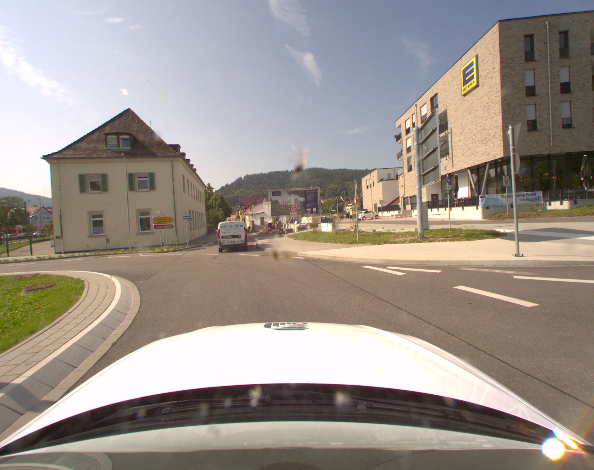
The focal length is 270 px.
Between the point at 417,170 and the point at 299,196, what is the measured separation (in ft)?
68.0

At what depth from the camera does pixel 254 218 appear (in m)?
71.0

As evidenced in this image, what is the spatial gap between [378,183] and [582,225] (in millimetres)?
50863

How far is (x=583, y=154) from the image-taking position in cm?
2669

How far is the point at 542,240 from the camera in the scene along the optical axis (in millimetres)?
10781

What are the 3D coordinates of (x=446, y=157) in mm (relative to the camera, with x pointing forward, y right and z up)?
(34092, 18609, 9629)

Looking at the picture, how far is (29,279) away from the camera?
27.9ft

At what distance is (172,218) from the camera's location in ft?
66.9

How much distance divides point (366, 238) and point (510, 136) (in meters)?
7.85

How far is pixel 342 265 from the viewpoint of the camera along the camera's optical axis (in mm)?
8943

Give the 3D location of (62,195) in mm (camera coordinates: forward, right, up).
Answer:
(23020, -21514, 3552)

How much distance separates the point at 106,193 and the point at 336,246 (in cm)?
2303

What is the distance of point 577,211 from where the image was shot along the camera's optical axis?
19557 millimetres

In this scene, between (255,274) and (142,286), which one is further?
(255,274)

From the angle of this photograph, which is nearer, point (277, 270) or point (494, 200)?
point (277, 270)

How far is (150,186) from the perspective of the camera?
2471cm

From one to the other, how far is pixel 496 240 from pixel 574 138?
22.4m

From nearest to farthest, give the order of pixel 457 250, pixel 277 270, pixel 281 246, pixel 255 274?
1. pixel 255 274
2. pixel 277 270
3. pixel 457 250
4. pixel 281 246

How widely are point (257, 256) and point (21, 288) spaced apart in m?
7.92

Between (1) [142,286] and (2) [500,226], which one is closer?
(1) [142,286]

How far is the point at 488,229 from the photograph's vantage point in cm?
1427

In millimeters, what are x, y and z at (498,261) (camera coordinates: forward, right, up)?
(7879, 5593, -706)

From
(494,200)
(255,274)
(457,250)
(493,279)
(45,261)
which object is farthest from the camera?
(494,200)
